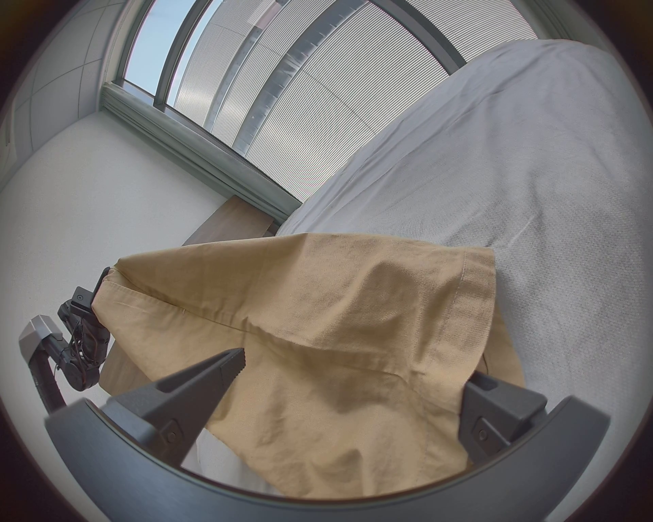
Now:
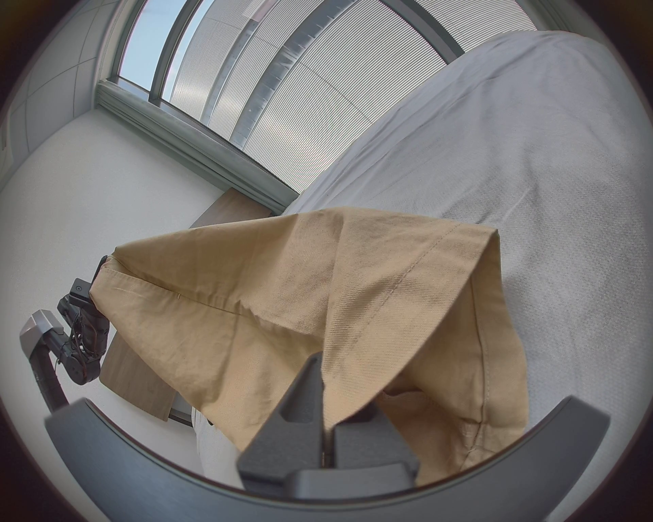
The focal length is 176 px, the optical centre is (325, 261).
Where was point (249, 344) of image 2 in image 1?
[262, 363]
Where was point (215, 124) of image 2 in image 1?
[218, 130]
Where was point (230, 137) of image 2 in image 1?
[232, 143]
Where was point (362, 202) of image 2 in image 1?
[368, 218]
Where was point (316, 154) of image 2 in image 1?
[319, 163]
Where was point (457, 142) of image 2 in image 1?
[463, 162]
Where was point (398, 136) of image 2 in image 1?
[402, 149]
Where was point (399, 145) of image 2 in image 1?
[404, 159]
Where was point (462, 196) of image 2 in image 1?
[468, 220]
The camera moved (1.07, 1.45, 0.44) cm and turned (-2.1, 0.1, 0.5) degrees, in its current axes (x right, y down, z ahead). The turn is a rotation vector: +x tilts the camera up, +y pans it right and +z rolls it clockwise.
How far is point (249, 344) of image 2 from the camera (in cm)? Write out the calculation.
In image 1: (262, 363)
Lens distortion: too large to triangulate
Estimated depth: about 13.9 cm
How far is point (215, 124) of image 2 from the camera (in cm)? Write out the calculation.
In image 1: (218, 130)
Lens distortion: too large to triangulate
Estimated depth: about 100.0 cm
